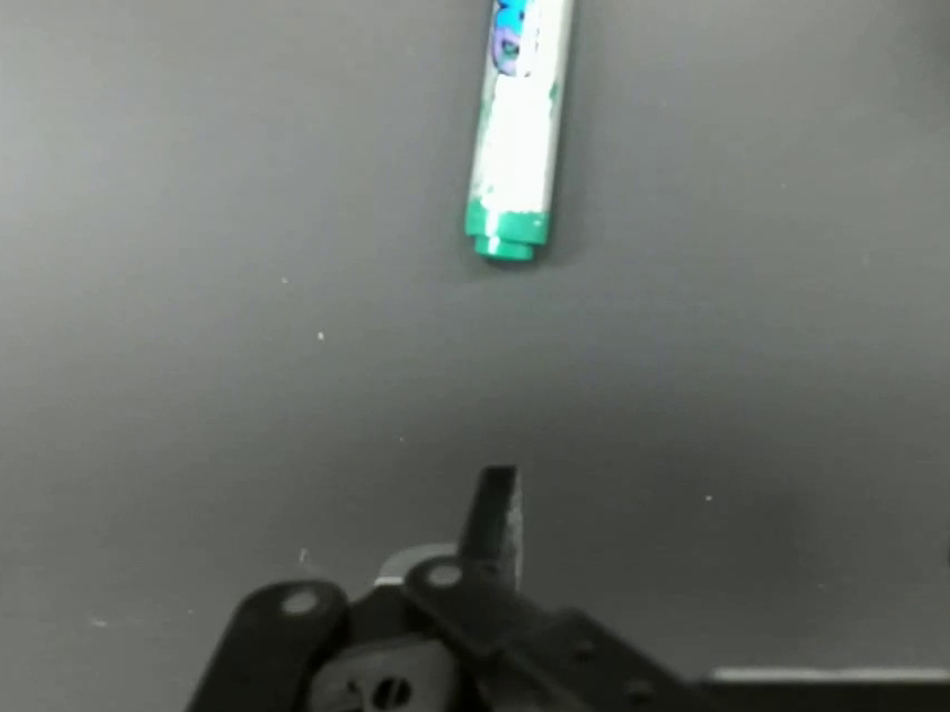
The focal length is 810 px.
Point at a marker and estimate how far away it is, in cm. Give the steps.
Location: (522, 145)
Endpoints: (477, 124), (558, 133)
Size in pixels = √((558 - 477)² + (133 - 124)²) = 81 px
Real size ≈ 1.9 cm
Distance = focal length × real size / size in pixels = 810 × 1.9 / 81 = 19.0 cm
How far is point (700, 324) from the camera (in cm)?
21.4
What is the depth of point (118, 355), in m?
0.204
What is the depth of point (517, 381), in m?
0.213
